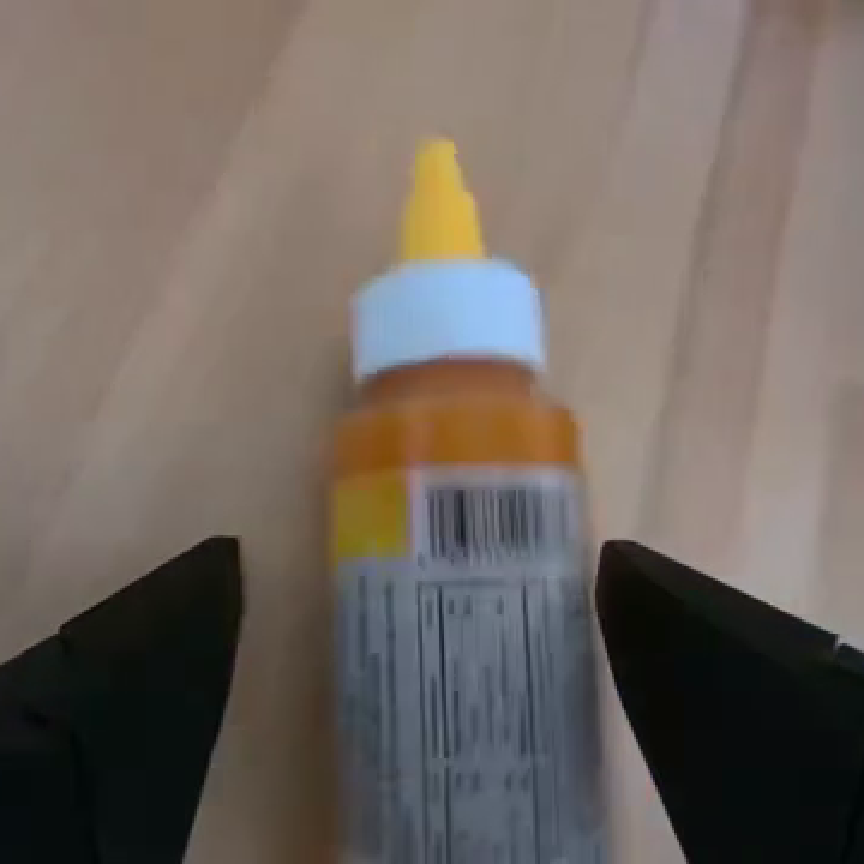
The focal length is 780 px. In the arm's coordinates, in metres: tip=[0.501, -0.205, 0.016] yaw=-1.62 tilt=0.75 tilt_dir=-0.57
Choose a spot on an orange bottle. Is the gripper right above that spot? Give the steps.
Orange bottle: pixel (459, 531)
Where the gripper would land: (417, 575)
Offset right in the image ≈ -0.005 m, after correcting for the viewing angle (in raw pixels, the point is right of the landing spot)
Offset up in the image ≈ 0.003 m
Image right, in the arm's axes = (cos(yaw), sin(yaw)) = (cos(-1.62), sin(-1.62)) = (-0.049, -0.999)
Image up, in the arm's axes = (-sin(yaw), cos(yaw)) = (0.999, -0.049)
Move = offset right · image right + offset up · image up = -0.005 · (-0.049, -0.999) + 0.003 · (0.999, -0.049) = (0.003, 0.005) m
Goal = tip + move = (0.501, -0.205) + (0.003, 0.005) = (0.504, -0.200) m
Length of the move = √(0.003² + 0.005²) = 0.006 m
Lined up (within 0.02 m)? 0.006 < 0.02, so yes
